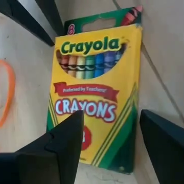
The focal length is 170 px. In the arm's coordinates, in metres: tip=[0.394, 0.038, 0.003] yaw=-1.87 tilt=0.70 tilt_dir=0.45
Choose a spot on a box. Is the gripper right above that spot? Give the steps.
Box: at (93, 102)
Going straight down, the gripper lands at: (117, 119)
Offset right in the image ≈ -0.018 m
Offset up in the image ≈ 0.012 m
Image right, in the arm's axes = (cos(yaw), sin(yaw)) = (cos(-1.87), sin(-1.87)) = (-0.295, -0.956)
Image up, in the arm's axes = (-sin(yaw), cos(yaw)) = (0.956, -0.295)
Move = offset right × image right + offset up × image up = -0.018 × (-0.295, -0.956) + 0.012 × (0.956, -0.295) = (0.017, 0.014) m
Goal = tip + move = (0.394, 0.038) + (0.017, 0.014) = (0.411, 0.052) m
Length of the move = √(0.017² + 0.014²) = 0.022 m
Lined up (within 0.02 m)? 0.022 ≥ 0.02, so no
